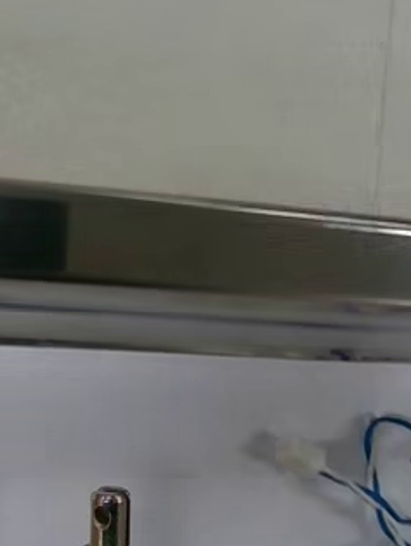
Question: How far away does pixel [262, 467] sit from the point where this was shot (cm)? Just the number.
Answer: 12.7

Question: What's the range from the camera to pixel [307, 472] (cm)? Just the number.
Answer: 13.0

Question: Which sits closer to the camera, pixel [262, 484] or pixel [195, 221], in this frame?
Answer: pixel [195, 221]

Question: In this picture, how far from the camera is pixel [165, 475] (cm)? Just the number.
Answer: 12.1

